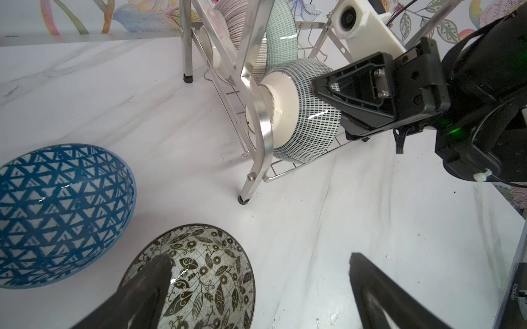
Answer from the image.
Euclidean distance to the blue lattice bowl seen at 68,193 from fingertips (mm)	239
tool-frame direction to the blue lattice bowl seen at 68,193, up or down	down
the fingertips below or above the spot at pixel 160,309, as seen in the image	above
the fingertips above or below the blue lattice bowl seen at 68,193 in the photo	below
